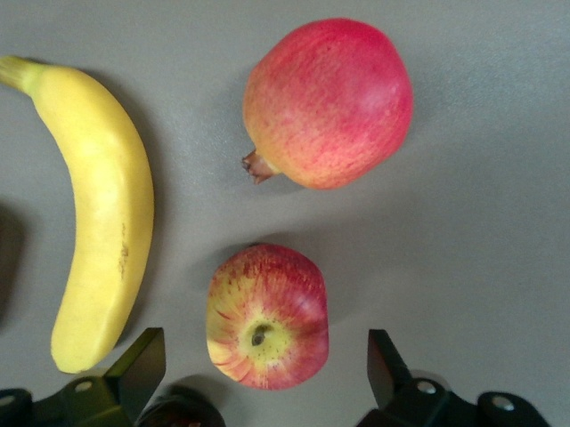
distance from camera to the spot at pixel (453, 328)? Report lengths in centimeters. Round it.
approx. 23 cm
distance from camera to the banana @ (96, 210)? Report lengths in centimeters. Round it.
approx. 18 cm
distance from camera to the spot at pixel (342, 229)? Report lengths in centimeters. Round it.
approx. 22 cm
